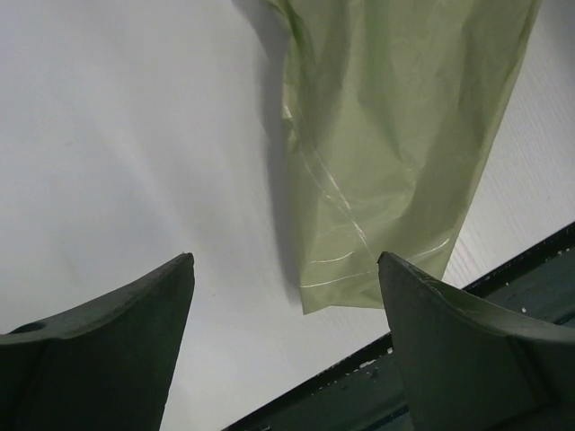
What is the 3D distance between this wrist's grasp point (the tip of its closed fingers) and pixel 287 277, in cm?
16.8

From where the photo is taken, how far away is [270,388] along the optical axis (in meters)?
0.326

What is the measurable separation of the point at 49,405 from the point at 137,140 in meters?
0.268

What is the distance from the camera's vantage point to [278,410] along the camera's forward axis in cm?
32.9

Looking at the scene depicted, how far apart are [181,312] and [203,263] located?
184 mm

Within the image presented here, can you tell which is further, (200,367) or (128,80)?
(200,367)

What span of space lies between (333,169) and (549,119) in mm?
211

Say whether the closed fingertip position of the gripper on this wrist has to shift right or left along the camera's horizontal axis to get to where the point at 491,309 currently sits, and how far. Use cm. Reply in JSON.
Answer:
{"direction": "right", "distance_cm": 5.1}

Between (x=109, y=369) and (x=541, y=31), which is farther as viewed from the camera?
(x=541, y=31)

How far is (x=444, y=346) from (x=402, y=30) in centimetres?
23.3

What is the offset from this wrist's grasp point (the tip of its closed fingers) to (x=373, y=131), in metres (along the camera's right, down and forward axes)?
(0.061, -0.079, 0.100)

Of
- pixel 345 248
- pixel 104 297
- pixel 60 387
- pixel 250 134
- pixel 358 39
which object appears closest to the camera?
pixel 60 387

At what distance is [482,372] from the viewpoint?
0.070 m

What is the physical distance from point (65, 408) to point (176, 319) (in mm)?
57

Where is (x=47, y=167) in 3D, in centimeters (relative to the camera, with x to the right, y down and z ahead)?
(-20.8, -4.3, 29.6)

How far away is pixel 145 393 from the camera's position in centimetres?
9.7

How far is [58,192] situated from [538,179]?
42.2 centimetres

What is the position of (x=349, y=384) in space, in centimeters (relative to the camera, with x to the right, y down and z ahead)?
(5.5, 15.5, 32.6)

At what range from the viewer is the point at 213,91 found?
29.4cm

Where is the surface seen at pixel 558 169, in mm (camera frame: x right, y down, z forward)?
(240, -44, 311)

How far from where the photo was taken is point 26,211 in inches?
11.84

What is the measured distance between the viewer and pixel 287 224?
0.309 m

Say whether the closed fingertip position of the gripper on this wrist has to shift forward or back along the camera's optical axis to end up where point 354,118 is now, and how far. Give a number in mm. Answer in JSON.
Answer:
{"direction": "forward", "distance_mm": 91}

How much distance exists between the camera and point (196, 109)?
0.295m

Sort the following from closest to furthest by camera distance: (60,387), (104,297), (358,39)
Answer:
(60,387), (104,297), (358,39)

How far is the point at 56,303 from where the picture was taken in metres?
0.311

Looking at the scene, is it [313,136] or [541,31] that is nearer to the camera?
[313,136]
